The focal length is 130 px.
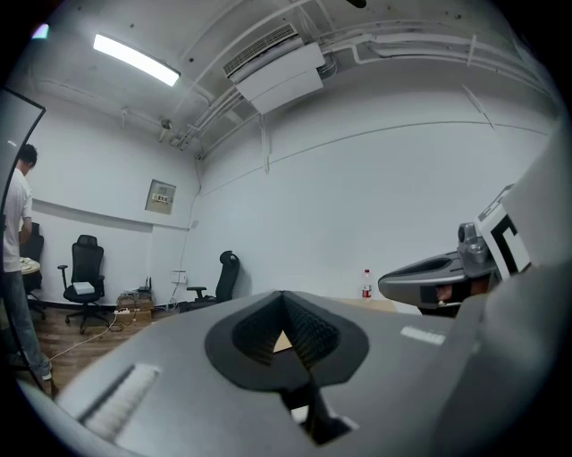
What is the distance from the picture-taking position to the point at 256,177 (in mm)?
1691

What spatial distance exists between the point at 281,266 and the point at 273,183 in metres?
0.931

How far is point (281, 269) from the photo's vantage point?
1.266 m

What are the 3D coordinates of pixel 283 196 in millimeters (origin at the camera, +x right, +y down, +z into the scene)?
(-1, -321, 1405)

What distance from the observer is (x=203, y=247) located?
209.3 centimetres

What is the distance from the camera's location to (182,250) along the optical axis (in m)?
2.295

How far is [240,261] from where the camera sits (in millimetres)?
1568

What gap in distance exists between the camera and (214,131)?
2.169 metres

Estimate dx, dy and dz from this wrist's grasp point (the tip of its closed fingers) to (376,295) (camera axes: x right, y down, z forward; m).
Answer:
(0.680, 0.460, 0.707)

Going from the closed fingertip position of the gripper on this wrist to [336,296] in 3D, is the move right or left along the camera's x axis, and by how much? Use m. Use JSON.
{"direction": "right", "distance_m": 0.415}

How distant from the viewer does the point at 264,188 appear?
61.65 inches

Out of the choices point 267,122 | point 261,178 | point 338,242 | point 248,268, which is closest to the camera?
point 338,242

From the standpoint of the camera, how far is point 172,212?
2158 millimetres

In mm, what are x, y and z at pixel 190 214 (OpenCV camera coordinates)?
(-1939, -257, 2480)

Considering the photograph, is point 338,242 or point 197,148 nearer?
point 338,242

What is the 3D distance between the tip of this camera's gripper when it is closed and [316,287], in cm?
109.6

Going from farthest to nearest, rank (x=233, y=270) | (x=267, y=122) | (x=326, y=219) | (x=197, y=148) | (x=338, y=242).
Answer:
(x=197, y=148) > (x=267, y=122) > (x=233, y=270) > (x=326, y=219) > (x=338, y=242)

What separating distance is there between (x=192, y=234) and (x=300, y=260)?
2337mm

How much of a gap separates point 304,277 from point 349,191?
0.844 m

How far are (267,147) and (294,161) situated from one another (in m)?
0.569

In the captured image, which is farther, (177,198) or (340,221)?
(177,198)

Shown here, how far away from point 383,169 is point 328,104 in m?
1.181

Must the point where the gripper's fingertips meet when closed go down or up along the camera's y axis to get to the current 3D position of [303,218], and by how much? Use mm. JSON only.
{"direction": "up", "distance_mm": 135}

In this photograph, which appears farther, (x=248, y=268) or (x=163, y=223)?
(x=163, y=223)

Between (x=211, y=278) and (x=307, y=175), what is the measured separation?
196.6 centimetres

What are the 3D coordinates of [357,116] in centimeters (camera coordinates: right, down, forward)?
(80.1, -119.9, 110.1)

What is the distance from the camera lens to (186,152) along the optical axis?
2.377 metres
